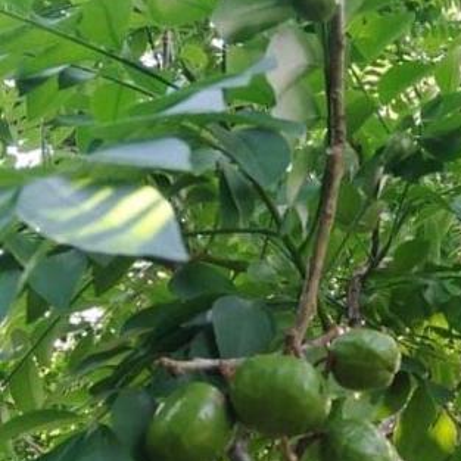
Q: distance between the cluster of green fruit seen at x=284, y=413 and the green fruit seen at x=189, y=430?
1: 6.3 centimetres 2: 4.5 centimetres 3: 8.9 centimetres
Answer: 1: 6.3 centimetres
